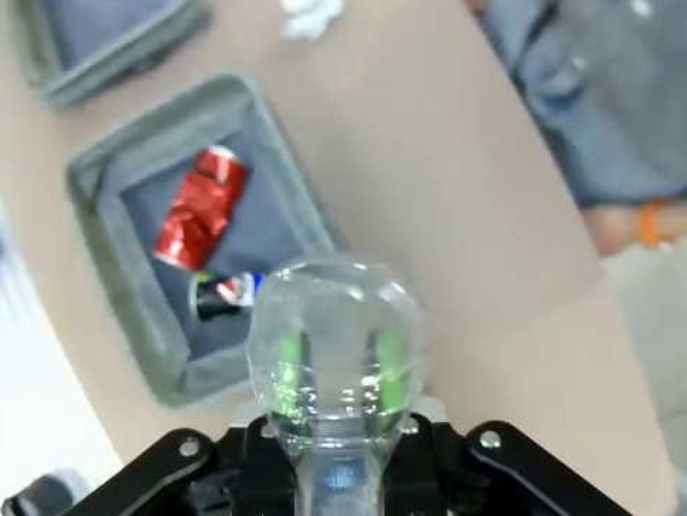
Question: distance point <177, 222> and point <177, 158>
(in cm)
Answer: 8.8cm.

Question: Report the depth value at point <177, 222>. (in cm)
Answer: 49.5cm.

Question: Is distance camera to point <542, 60> smaller than 20cm?
Answer: No.

Question: Is point <64, 125> less than 23cm out from the lens?
Answer: No.

Question: Could you tell me how far apart point <286, 229> and point <465, 110> really are (cm)?
Answer: 23.3cm.

